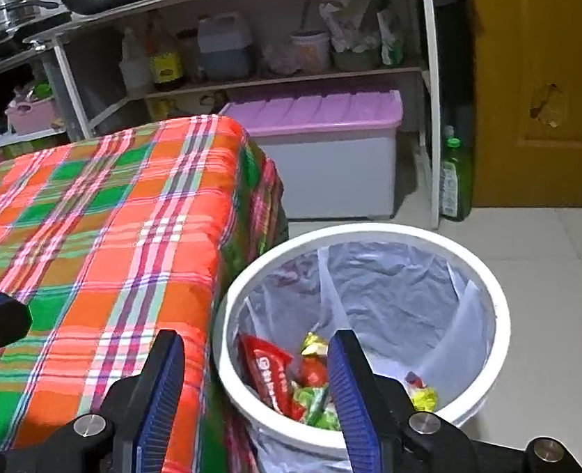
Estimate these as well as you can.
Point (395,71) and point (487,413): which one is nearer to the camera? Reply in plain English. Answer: Closer: point (487,413)
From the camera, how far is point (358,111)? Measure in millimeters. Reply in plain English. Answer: Depth: 1103mm.
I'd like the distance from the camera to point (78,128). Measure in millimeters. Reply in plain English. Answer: Roughly 1170mm.
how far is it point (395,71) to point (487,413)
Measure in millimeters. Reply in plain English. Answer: The distance is about 944mm.
